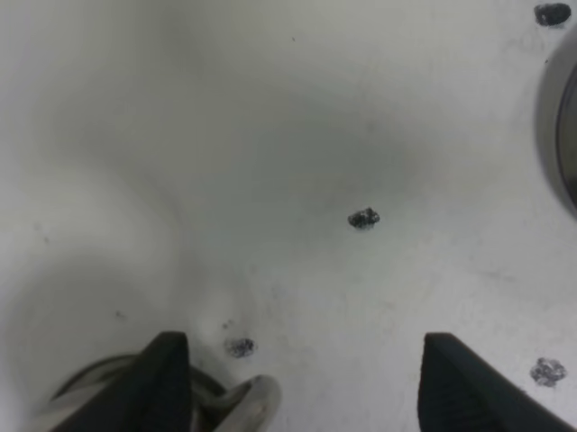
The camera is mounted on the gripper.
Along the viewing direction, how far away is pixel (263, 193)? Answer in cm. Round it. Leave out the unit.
21
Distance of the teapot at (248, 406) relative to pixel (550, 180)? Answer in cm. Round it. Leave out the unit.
14
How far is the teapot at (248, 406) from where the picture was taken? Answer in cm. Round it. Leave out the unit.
21
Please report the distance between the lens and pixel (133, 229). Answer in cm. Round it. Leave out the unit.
22
